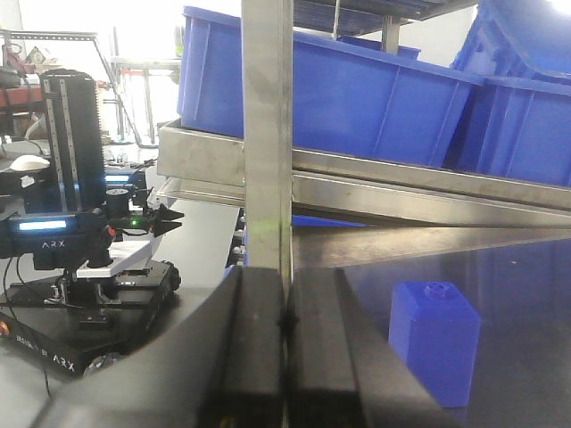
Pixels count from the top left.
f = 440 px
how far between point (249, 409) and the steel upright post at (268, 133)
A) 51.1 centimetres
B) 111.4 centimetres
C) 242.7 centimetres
A)
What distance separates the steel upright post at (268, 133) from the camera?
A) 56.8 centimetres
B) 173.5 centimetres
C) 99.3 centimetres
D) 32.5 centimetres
A)
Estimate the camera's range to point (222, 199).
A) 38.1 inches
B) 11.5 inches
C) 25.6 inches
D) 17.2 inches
C)
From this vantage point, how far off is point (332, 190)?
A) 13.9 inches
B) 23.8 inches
B)
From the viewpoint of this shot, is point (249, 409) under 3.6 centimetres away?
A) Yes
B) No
B)
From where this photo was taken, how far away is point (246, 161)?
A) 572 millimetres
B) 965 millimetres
A)
